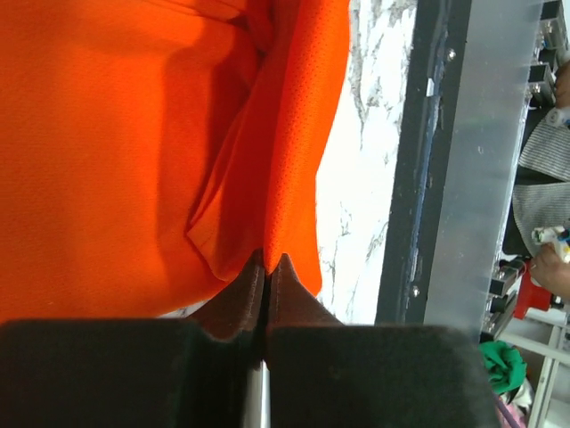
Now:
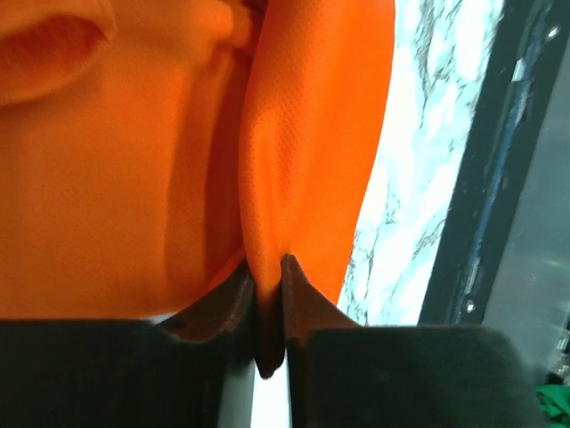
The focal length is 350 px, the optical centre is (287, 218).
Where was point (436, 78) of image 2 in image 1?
[369, 105]
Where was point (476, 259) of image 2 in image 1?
[416, 250]
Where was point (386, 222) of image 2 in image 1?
[342, 234]
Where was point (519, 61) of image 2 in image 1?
[430, 79]
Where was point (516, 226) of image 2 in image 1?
[443, 216]
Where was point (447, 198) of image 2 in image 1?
[387, 203]
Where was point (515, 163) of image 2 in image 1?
[436, 164]
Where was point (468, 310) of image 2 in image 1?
[415, 295]
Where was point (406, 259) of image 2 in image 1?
[361, 262]
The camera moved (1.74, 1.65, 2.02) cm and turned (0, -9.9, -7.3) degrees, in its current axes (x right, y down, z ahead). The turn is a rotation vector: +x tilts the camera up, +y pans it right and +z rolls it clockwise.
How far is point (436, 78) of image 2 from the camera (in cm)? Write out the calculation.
Same point in image 1: (369, 105)
Lens distortion: small
With the camera's turn undone = (369, 105) rotated by (0, 9.9, 7.3) degrees = (451, 114)
Shift in y = 114 - 78 = 36 px
Pixels from centre = 114 - 218 = -104 px
Depth = (focal length * move down - pixels from centre * move ahead) / shift = (350 * 1.65 - (-104) * 2.02) / 36 = (577.5 - (-210.08)) / 36 = 787.58 / 36 = 21.9 cm
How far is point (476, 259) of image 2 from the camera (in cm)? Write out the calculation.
Same point in image 1: (416, 250)
Lens distortion: small
With the camera's turn undone = (416, 250) rotated by (0, 9.9, 7.3) degrees = (484, 274)
Shift in y = 274 - 259 = 15 px
Pixels from centre = 274 - 218 = 56 px
Depth = (focal length * move down - pixels from centre * move ahead) / shift = (350 * 1.65 - 56 * 2.02) / 15 = (577.5 - 113.12) / 15 = 464.38 / 15 = 31.0 cm
